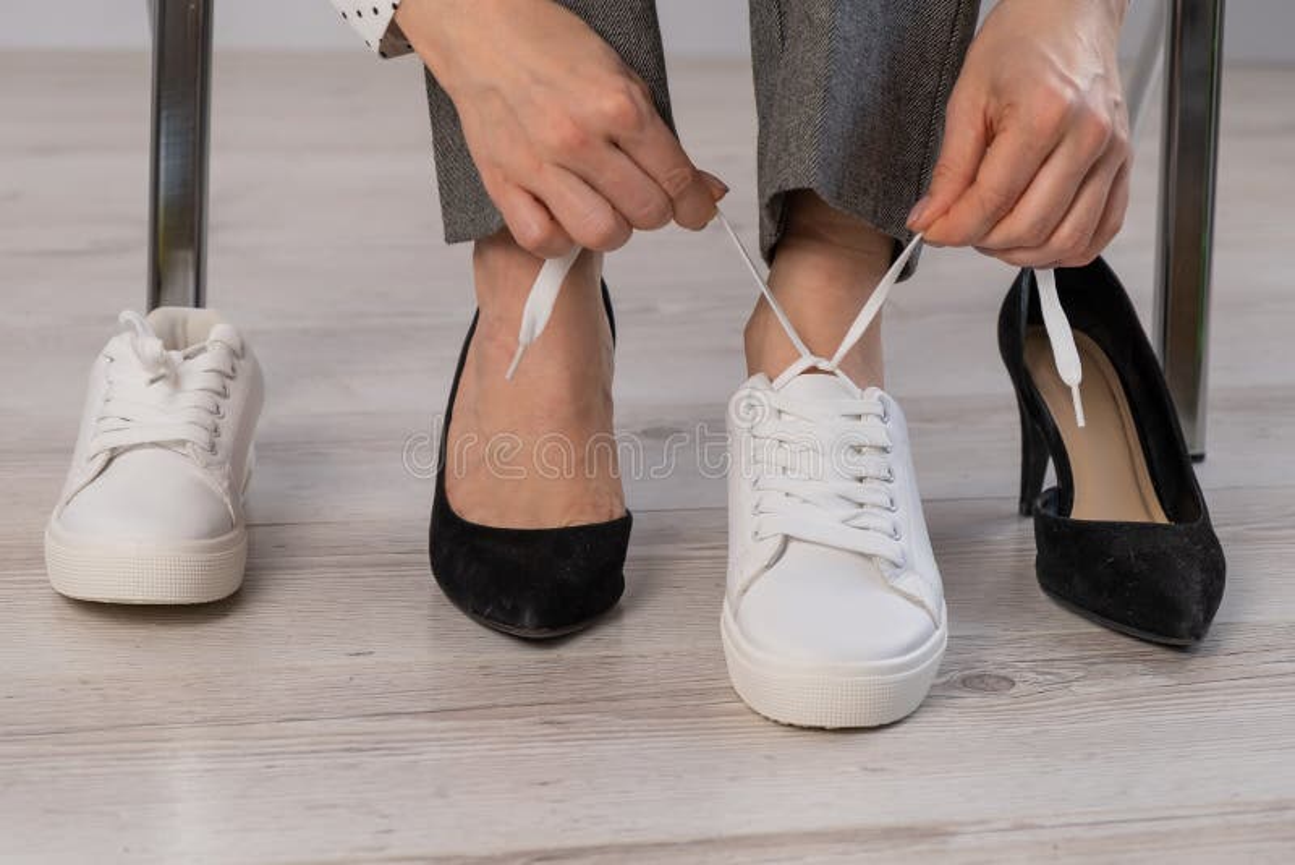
depth gap the surface at (661, 502) vs the sneaker toe cap seen at (831, 617): 25.8 cm
the surface at (849, 182) depth value: 112.7 cm
camera-to-surface at (523, 595) distance: 116.4 cm
camera-to-surface at (188, 520) distance: 118.7 cm
